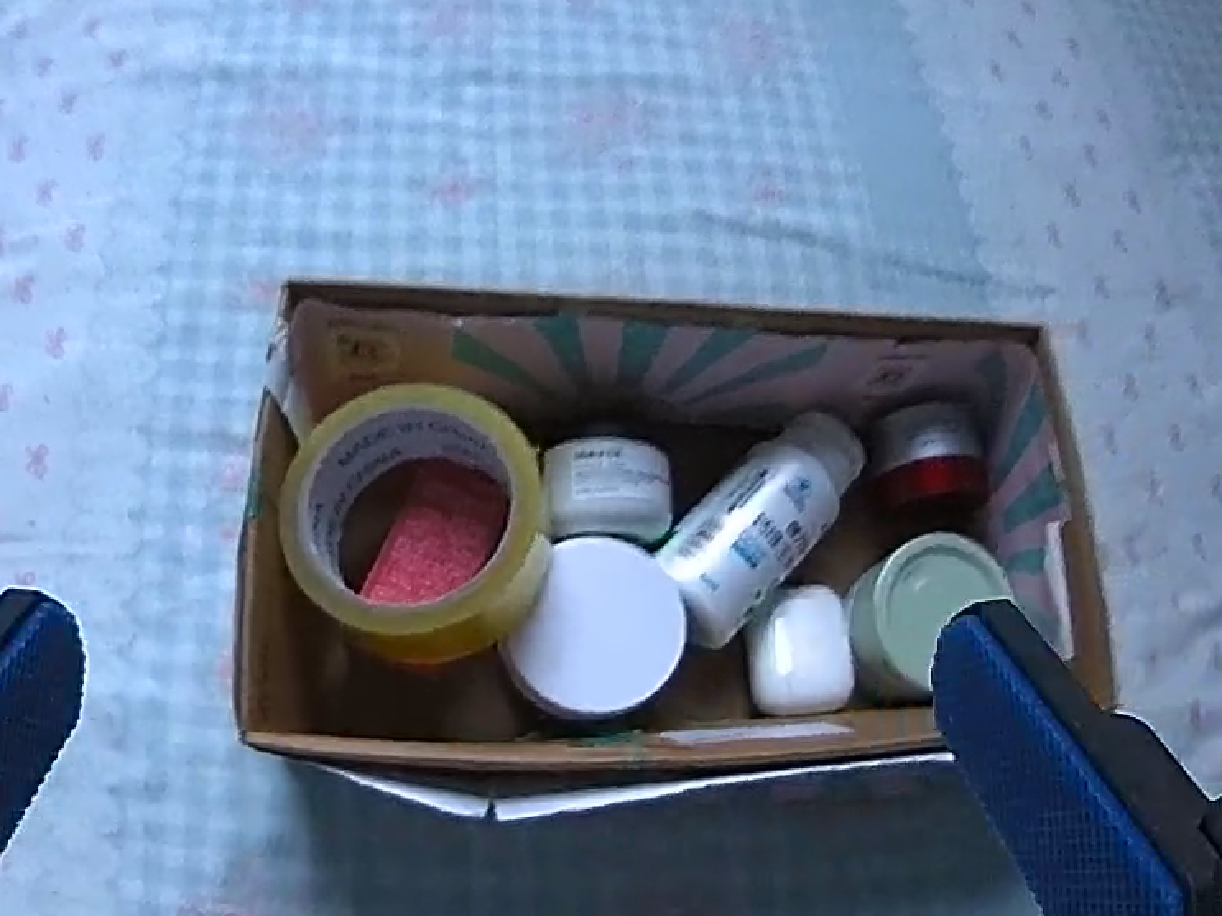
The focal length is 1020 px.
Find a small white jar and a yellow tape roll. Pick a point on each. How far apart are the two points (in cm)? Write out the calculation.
Small white jar: at (606, 481), depth ≈ 38.0 cm
Yellow tape roll: at (408, 522), depth ≈ 37.8 cm
Offset across the image ≈ 7.6 cm
Depth offset = 38.0 − 37.8 = 0.2 cm
Straight-line distance = √(offset across the image² + depth offset²) = √(7.6² + 0.2²) = 7.6 cm
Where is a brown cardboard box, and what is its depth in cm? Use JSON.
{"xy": [260, 658], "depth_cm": 31.0}
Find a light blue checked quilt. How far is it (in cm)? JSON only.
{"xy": [512, 48], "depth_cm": 54.0}
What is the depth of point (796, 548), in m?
0.39
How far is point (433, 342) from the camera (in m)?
0.38
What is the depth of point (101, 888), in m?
0.33
